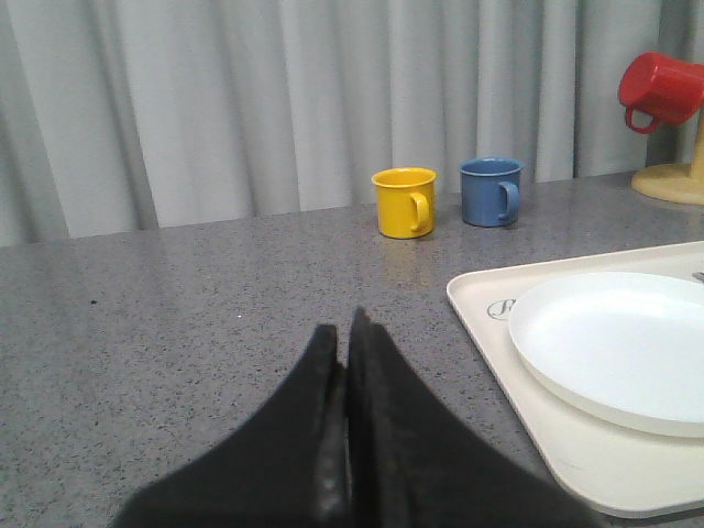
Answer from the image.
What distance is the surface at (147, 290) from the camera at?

22.6 inches.

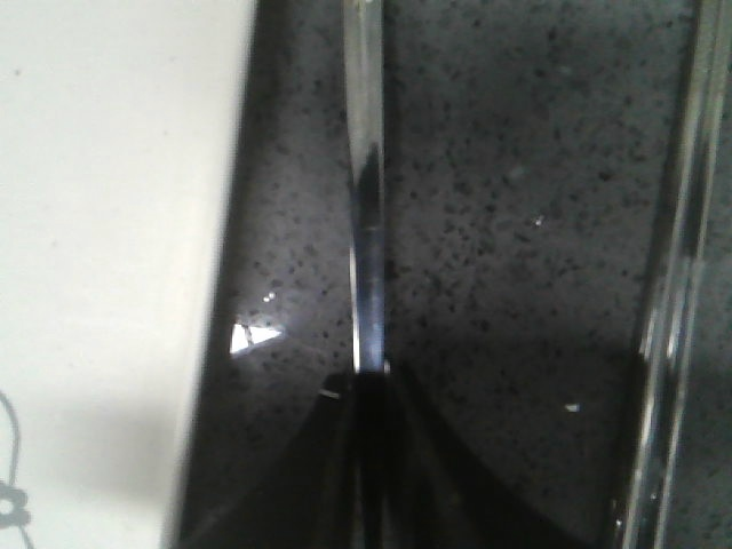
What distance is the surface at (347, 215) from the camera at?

4.9 inches.

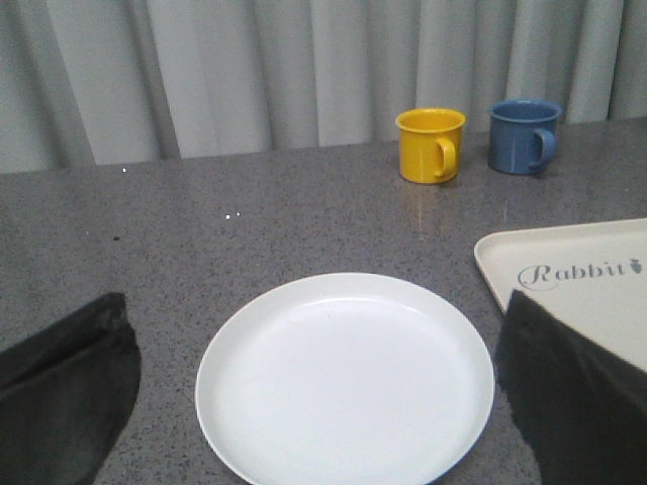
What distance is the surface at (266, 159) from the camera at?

26.8 inches.

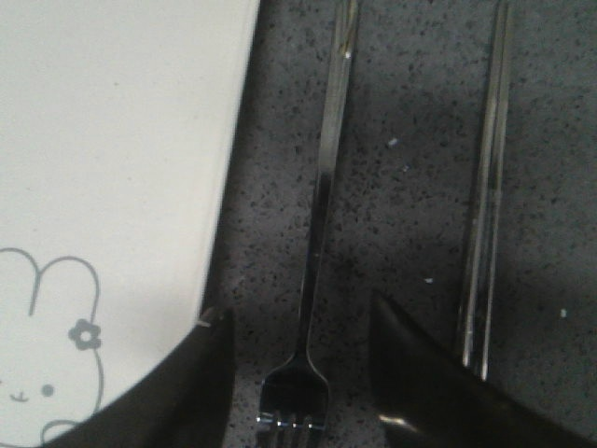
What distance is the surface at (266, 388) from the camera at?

6.4 inches.

